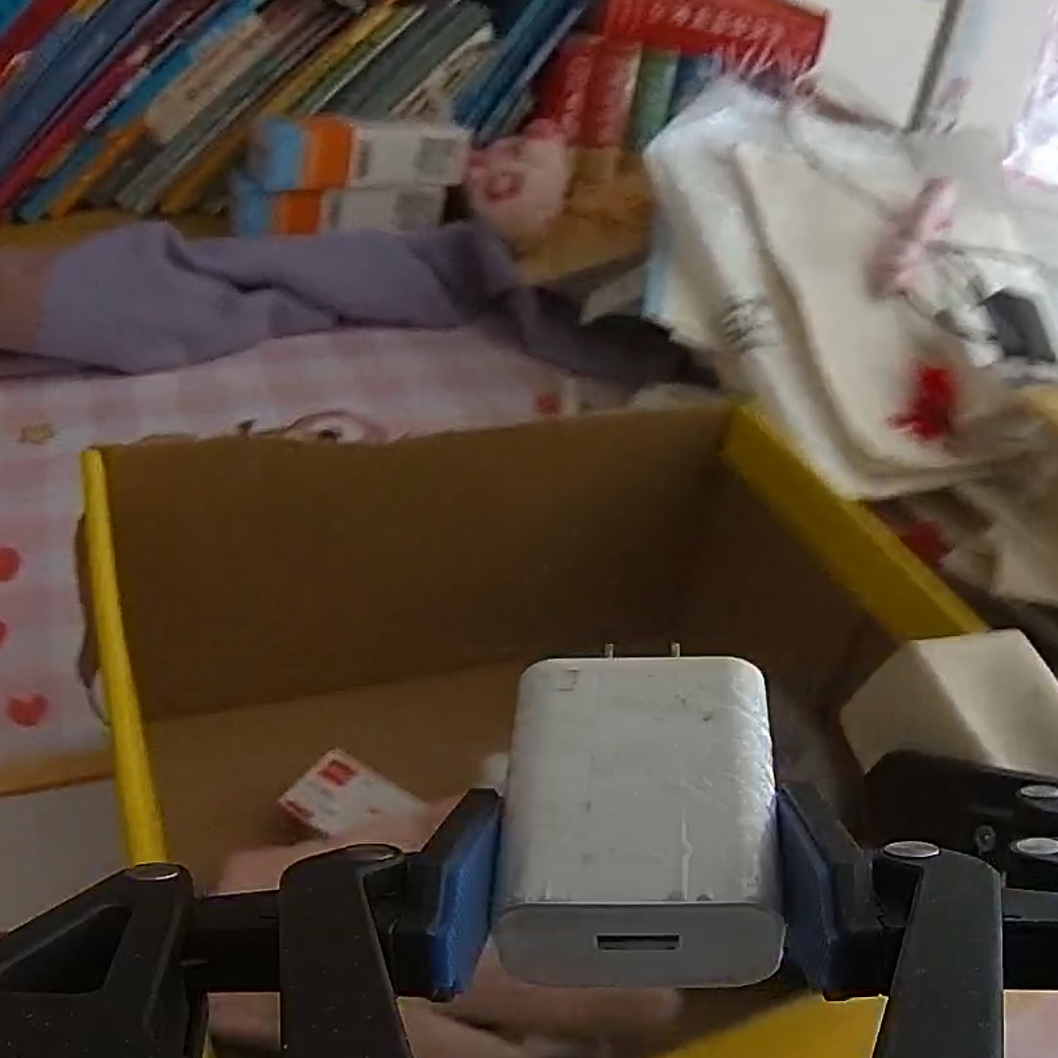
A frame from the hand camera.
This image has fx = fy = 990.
How far does the camera sit from the small red-and-white card seen at (332, 798) in centimetres? Round it.
=> 30 cm
Give your best guess for how wide the white wall charger seen at (640, 794) is. Answer in centimetres. Round it.
=> 4 cm
Estimate, in the real 3D scene, the distance from the small red-and-white card seen at (332, 798) to the white wall charger seen at (640, 794). Answer in centimetres. Round it.
=> 20 cm
